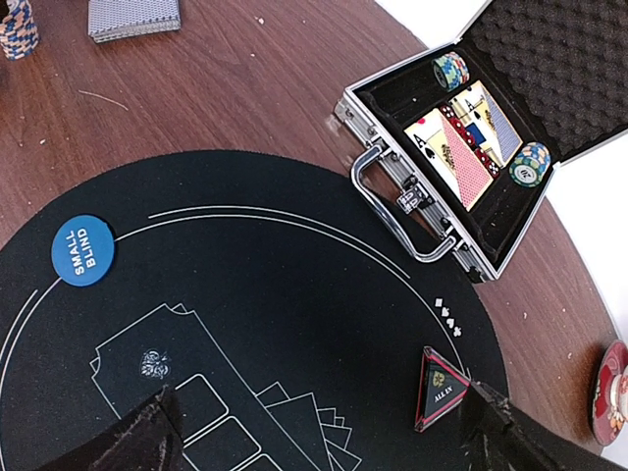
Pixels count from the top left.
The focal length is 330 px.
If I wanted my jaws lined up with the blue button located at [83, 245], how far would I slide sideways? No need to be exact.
Left 16 centimeters.

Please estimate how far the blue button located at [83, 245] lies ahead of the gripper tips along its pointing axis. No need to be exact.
10 centimeters.

